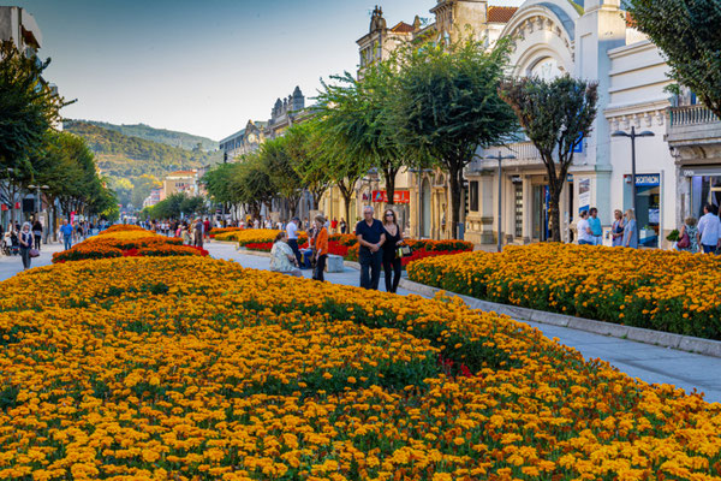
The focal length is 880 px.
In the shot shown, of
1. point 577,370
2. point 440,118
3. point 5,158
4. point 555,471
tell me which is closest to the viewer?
point 555,471

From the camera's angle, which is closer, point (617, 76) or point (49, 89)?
point (49, 89)

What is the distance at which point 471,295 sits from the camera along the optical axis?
1644cm

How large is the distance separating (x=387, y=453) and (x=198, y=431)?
3.51 ft

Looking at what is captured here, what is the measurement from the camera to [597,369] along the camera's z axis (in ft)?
23.1

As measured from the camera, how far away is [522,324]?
9203mm

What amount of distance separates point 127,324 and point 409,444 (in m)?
4.72

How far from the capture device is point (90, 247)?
24.4 meters

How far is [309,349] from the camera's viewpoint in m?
7.36

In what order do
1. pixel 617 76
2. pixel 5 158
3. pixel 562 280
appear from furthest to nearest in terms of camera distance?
pixel 617 76
pixel 5 158
pixel 562 280

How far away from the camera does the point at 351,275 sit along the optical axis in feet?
83.1

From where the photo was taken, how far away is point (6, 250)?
138 ft

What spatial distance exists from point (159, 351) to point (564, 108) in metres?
20.9

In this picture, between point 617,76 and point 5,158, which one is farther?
point 617,76

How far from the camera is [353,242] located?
33.1m

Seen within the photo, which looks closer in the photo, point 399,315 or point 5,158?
point 399,315

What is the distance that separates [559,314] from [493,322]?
4888 mm

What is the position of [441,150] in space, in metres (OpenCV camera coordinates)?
(2.86, -3.16, 31.14)

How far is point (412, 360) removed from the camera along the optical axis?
720 centimetres

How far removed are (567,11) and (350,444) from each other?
1562 inches

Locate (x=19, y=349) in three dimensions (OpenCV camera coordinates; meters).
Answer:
(-2.93, 0.93, 7.58)

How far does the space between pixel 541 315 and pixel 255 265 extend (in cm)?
1862

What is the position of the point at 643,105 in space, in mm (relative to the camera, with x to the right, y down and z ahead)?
(11449, -5469, 35688)
